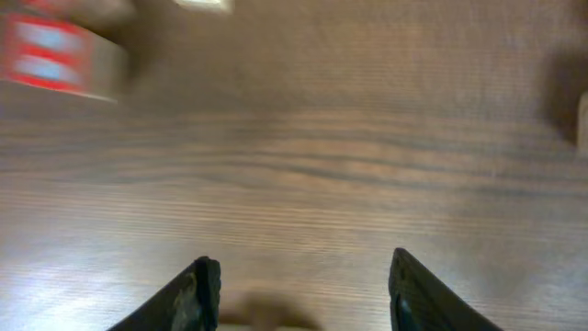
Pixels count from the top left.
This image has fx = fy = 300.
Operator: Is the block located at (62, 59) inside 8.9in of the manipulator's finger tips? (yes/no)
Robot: yes
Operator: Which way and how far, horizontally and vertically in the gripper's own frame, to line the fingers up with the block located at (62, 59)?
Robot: left 4.3in, up 2.2in
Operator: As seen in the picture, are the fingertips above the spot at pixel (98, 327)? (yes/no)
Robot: yes
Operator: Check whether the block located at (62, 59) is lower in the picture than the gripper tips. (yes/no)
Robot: no
